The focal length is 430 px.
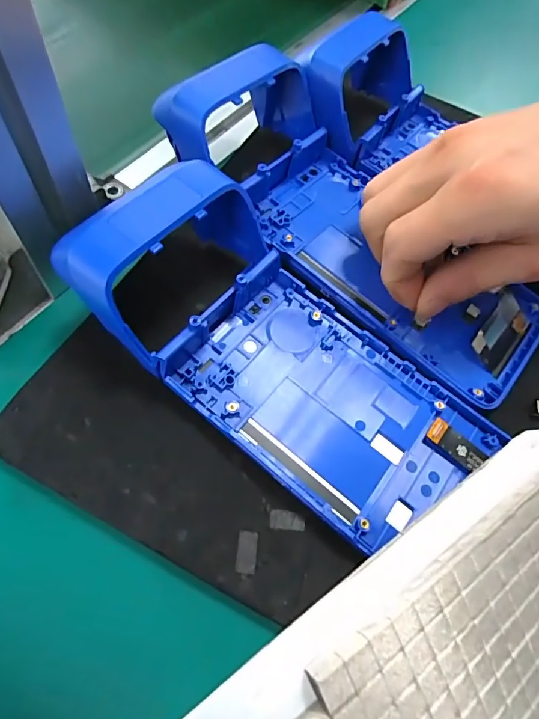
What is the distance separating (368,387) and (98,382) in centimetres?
12.0

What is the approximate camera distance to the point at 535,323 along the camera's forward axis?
0.751 feet

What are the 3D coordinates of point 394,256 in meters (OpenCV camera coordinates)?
(0.055, -0.045, 0.188)

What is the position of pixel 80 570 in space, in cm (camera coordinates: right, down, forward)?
(-7.7, 8.6, 18.1)

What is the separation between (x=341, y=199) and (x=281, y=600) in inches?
8.03

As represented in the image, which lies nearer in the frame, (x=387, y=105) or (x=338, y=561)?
(x=338, y=561)

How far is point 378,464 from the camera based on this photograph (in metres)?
0.186

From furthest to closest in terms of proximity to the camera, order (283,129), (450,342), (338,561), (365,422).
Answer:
(283,129) > (450,342) > (365,422) > (338,561)

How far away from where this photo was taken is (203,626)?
170mm

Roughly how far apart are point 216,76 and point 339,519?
21.6 centimetres

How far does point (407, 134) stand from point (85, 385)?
250mm

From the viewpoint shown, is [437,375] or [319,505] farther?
[437,375]

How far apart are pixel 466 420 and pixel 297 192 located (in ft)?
0.498

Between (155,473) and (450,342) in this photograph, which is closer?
(155,473)

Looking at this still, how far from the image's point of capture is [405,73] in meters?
0.281

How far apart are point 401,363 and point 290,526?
0.291 feet

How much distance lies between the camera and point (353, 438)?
0.618 ft

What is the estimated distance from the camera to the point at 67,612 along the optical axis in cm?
17.4

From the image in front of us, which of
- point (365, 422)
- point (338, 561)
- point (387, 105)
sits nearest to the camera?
point (338, 561)

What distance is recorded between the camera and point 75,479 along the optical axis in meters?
0.172

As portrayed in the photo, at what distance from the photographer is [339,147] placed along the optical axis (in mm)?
256

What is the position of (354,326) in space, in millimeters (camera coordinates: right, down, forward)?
(41, -16, 209)

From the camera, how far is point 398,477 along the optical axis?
0.183 m
